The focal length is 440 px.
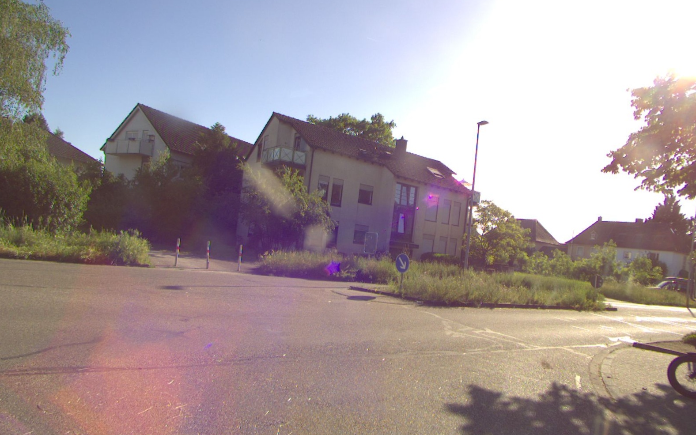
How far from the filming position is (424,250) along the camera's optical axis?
32.6 meters

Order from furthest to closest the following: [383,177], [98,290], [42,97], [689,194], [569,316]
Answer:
[383,177] > [42,97] > [569,316] > [689,194] > [98,290]

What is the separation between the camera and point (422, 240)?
106 feet

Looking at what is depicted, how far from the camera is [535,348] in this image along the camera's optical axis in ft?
27.0

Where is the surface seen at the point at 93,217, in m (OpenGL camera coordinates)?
(-15.44, -0.01, -27.30)

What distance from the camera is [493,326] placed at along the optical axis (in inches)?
402

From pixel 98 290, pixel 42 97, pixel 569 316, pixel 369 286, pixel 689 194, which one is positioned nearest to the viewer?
pixel 98 290

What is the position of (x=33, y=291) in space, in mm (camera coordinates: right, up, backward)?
(-5400, -1226, -7700)

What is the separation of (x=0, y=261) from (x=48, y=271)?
200cm

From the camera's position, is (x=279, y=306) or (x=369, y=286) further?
(x=369, y=286)

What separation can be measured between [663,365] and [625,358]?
645 mm

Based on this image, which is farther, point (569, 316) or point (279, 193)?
point (279, 193)

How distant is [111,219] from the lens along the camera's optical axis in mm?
27010

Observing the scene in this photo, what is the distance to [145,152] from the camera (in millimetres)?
38108

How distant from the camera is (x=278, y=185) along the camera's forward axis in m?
25.5

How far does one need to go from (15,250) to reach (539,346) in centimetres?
1373

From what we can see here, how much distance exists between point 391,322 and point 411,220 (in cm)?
2387

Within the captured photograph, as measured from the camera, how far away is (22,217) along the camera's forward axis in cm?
1732

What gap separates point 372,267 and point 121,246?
10077 mm

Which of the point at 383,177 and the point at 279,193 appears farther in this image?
the point at 383,177

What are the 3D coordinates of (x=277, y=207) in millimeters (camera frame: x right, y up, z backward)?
(-3585, 474, -22621)

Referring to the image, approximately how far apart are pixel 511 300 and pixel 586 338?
5004 millimetres

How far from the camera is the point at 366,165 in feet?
103
